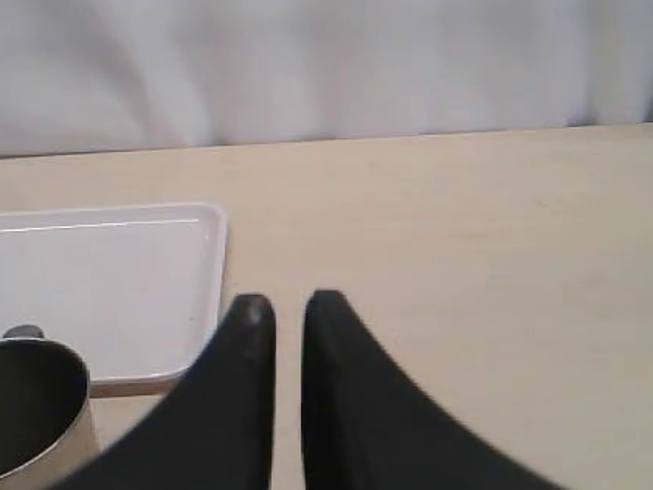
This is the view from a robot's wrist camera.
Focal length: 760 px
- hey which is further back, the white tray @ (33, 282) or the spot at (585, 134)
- The spot at (585, 134) is the farther one.
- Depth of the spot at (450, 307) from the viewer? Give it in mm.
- I'd say 503 mm.
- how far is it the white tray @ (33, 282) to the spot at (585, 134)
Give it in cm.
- Estimated: 50.7 cm.
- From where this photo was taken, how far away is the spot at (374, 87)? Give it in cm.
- 70.5 cm from the camera.
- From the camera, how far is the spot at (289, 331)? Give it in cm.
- Somewhere near 48.4 cm.
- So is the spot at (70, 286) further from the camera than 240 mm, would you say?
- Yes.
